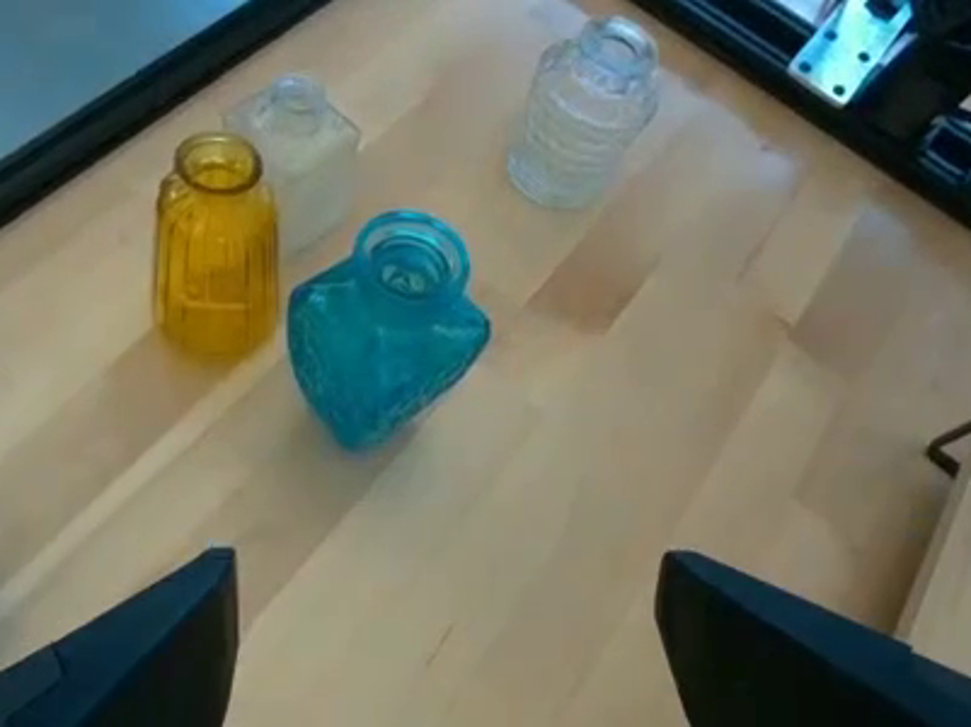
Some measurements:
Should the TCP slide left or right to align with the yellow vase @ (x=214, y=270)?
Left, as far as I can tell.
lateral delta fingertips to the teal squarish vase @ (x=386, y=325)
Best guess: 0.6 cm left.
How far must I push the gripper forward so the fingertips line up with the yellow vase @ (x=214, y=270)?
Still 26.6 cm.
